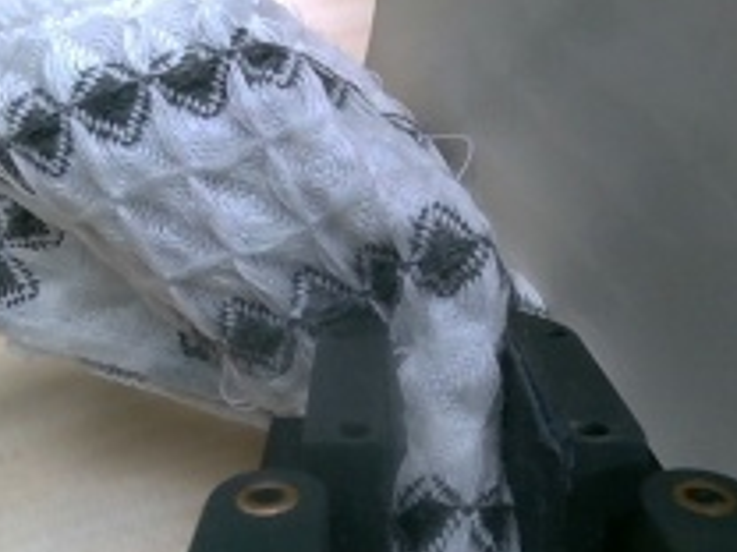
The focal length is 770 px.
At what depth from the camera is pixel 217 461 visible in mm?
154

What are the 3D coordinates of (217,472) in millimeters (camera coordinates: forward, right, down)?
(153, -30, 40)

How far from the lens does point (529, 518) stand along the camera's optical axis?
3.20 inches

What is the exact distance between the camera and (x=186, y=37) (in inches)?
3.60

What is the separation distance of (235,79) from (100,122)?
0.052ft

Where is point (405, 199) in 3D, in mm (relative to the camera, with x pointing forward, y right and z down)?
(91, 4, -9)

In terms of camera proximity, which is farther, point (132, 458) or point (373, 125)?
point (132, 458)

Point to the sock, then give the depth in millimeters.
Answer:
(203,224), 91 millimeters

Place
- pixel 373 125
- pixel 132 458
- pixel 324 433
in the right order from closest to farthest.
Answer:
pixel 324 433, pixel 373 125, pixel 132 458

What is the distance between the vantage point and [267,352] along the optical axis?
0.097 m

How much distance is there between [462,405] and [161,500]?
83 millimetres

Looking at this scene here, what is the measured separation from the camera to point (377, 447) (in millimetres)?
72

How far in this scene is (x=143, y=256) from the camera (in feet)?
0.300

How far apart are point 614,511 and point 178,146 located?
0.061 metres

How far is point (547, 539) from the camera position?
3.00 inches

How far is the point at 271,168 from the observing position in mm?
90

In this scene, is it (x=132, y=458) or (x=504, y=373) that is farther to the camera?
(x=132, y=458)

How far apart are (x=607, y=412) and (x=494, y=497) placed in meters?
0.017
